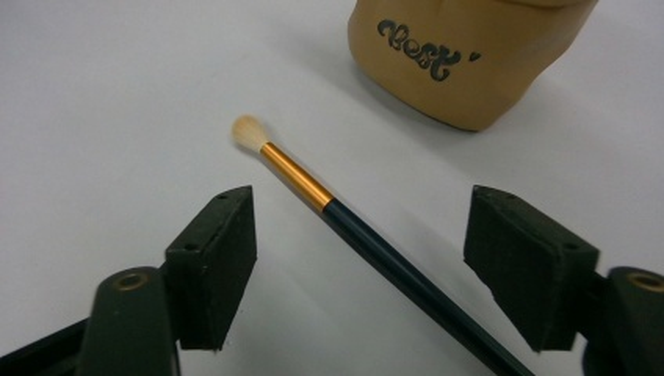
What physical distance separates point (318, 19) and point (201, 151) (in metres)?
0.094

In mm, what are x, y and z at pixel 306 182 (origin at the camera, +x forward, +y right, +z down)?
(125, -9, -2)

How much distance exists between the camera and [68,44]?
166 mm

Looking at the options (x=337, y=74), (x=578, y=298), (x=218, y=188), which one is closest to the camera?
(x=578, y=298)

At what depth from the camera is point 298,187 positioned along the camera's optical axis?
4.95 inches

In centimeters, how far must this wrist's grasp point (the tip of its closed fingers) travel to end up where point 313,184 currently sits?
2.2

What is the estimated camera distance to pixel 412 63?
0.123 m

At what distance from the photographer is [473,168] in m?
0.133

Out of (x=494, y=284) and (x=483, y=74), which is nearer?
(x=494, y=284)

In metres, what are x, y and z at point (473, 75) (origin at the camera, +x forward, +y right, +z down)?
(0.116, 0.049, -0.039)

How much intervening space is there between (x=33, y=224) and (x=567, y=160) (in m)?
0.203

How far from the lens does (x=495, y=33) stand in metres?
0.102

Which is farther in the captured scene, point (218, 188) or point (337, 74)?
point (337, 74)

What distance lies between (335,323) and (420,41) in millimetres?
97

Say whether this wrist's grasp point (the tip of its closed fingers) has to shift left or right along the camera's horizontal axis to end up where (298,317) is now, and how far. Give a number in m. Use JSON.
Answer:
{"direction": "left", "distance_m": 0.019}

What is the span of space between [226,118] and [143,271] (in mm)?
93

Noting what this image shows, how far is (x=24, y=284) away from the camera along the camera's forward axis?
0.111 m

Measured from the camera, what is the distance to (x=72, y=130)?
0.141 meters

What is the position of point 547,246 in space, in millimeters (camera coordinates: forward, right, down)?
(68, 44, 12)

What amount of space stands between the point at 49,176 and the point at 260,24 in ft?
0.381

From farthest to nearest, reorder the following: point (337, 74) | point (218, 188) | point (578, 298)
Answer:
point (337, 74), point (218, 188), point (578, 298)

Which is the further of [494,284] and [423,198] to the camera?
[423,198]

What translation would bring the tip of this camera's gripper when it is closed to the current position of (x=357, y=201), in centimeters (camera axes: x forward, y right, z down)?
(1.4, 0.1, -0.4)

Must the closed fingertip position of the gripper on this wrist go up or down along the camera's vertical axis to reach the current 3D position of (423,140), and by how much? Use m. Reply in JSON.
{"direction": "up", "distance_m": 0.028}

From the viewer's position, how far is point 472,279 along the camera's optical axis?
112 millimetres

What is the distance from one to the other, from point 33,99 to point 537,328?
203 millimetres

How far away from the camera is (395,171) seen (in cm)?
13.2
